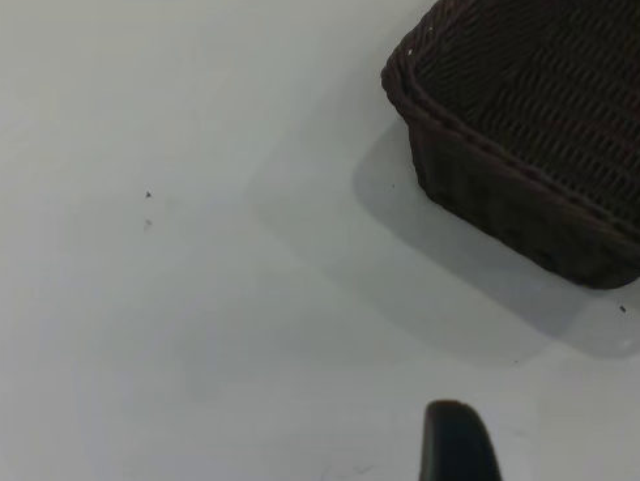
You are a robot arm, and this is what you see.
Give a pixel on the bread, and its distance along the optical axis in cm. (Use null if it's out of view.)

null

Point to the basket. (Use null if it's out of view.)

column 563, row 124

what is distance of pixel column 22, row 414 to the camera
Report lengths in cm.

43.8 centimeters

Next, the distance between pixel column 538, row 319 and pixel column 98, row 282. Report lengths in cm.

26.0 centimeters

